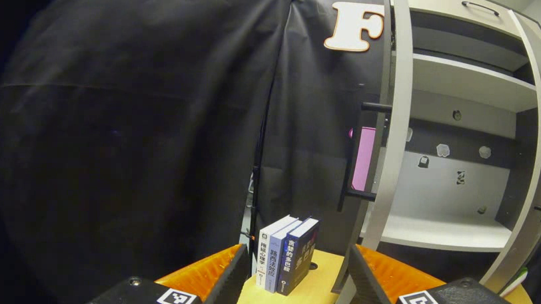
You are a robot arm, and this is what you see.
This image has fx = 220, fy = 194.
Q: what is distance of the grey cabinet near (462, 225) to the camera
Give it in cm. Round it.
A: 37 cm
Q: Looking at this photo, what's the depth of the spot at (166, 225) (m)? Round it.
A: 0.54 m
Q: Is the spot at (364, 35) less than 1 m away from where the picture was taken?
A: Yes
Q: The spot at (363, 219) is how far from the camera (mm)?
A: 375 mm
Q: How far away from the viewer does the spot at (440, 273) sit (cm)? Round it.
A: 38 cm
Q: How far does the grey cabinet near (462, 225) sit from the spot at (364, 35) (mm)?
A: 813 mm
